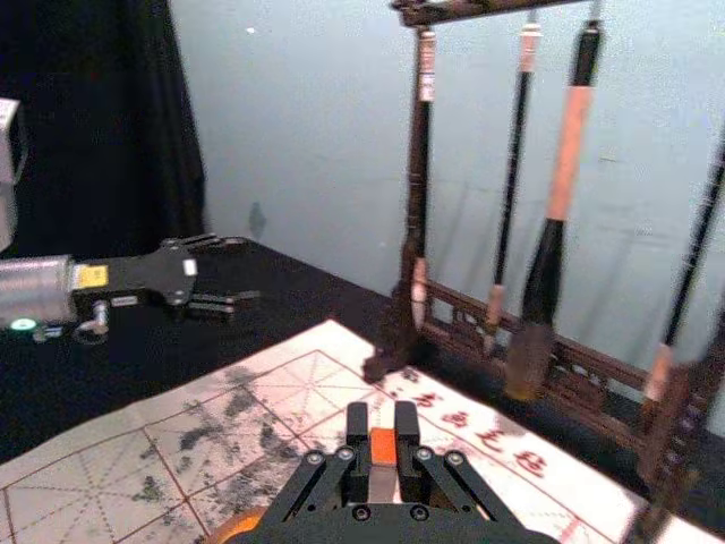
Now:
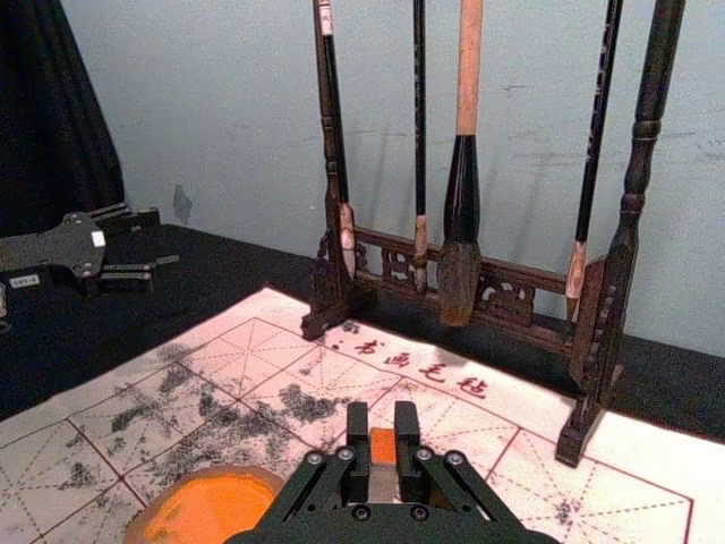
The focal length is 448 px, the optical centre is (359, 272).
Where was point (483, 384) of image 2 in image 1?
[542, 462]
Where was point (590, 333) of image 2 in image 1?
[667, 438]
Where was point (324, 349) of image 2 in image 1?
[382, 395]
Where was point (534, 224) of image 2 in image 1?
[612, 299]
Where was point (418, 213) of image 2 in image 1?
[496, 282]
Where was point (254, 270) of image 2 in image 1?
[320, 299]
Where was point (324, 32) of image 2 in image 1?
[423, 98]
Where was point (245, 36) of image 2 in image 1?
[340, 76]
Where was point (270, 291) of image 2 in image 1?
[334, 324]
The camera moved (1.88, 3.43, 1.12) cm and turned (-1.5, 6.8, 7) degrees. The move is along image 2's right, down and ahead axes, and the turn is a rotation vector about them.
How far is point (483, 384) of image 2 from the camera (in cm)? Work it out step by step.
Same point in image 1: (542, 462)
Lens distortion: small
Without the rotation = (542, 462) rotated by (1.5, -6.8, -7) degrees = (501, 421)
Parallax in y = 421 − 384 = 37 px
Pixels from centre = 421 − 272 = 149 px
Depth = (focal length × move down − pixels from centre × move ahead) ÷ parallax = (448 × 3.43 − 149 × 1.12) ÷ 37 = (1536.64 − 166.88) ÷ 37 = 1369.76 ÷ 37 = 37.0 cm
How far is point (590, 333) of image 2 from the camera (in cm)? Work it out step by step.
Same point in image 1: (667, 438)
Lens distortion: small
Without the rotation = (667, 438) rotated by (1.5, -6.8, -7) degrees = (608, 381)
Parallax in y = 381 − 333 = 48 px
Pixels from centre = 381 − 272 = 109 px
Depth = (focal length × move down − pixels from centre × move ahead) ÷ parallax = (448 × 3.43 − 109 × 1.12) ÷ 48 = (1536.64 − 122.08) ÷ 48 = 1414.56 ÷ 48 = 29.5 cm
